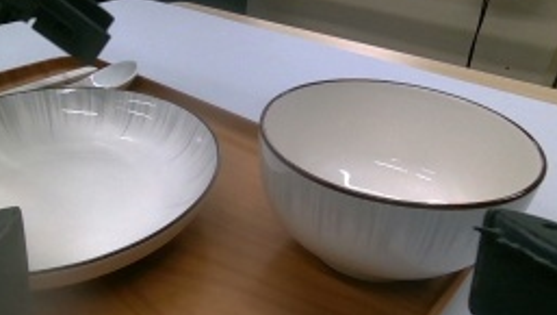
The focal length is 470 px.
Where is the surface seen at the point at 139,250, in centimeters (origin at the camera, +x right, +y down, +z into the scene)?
(-5.9, 4.0, 19.4)

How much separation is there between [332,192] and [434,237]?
40mm

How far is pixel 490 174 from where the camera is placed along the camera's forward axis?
230 millimetres

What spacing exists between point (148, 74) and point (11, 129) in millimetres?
169

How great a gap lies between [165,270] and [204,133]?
85mm

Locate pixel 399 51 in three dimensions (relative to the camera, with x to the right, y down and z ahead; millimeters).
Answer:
(388, -345, 1653)

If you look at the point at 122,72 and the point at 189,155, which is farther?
the point at 122,72

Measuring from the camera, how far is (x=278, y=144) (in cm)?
23.8

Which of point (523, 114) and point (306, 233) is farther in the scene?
point (523, 114)

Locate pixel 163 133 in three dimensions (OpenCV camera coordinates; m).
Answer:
(-0.072, -0.015, 0.289)

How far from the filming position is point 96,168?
0.28 meters

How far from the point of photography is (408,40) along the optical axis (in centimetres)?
163.0

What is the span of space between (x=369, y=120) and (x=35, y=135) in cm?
20.8

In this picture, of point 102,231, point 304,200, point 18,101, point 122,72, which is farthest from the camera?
point 122,72

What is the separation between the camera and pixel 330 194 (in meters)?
0.18

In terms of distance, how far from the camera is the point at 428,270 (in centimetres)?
19.3

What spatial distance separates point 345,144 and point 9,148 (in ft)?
0.67

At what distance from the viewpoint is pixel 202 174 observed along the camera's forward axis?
0.802ft

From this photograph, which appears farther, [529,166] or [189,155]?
[189,155]

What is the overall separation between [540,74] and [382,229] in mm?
1505

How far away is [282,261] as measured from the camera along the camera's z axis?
0.23 meters

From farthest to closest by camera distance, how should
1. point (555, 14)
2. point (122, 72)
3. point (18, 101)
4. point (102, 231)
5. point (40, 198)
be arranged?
point (555, 14), point (122, 72), point (18, 101), point (40, 198), point (102, 231)

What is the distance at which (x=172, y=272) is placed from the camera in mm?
213
